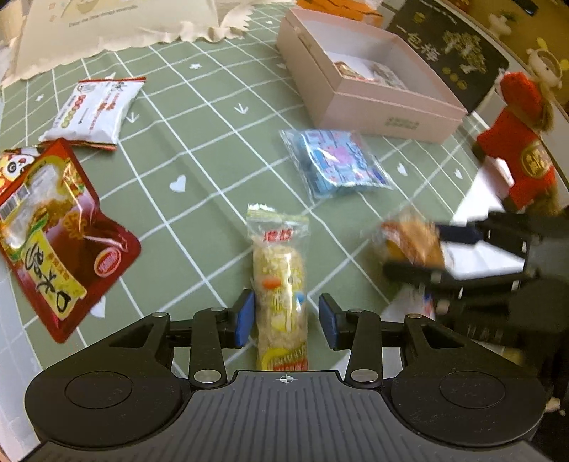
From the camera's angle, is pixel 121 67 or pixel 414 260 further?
pixel 121 67

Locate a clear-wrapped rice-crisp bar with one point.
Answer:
(280, 295)

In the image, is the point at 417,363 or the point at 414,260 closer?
the point at 417,363

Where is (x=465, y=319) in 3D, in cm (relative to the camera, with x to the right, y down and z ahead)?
(9.1, 4.3, 10.7)

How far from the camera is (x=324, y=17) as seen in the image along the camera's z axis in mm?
283

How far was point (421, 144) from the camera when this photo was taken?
0.292 m

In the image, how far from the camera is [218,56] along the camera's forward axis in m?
0.275

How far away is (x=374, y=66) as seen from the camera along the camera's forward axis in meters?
0.353

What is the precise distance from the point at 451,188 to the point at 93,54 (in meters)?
0.520

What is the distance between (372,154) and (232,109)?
149mm

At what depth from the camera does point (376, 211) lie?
0.737ft

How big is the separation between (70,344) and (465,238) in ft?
0.985

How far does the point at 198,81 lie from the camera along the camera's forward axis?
0.812ft

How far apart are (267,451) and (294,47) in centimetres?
34.8

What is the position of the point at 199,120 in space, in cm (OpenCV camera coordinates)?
(-8.0, -10.7, 22.4)

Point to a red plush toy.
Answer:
(516, 149)

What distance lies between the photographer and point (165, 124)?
0.697ft

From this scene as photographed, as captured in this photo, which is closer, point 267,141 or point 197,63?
point 267,141

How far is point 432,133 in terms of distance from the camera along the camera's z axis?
0.925 feet
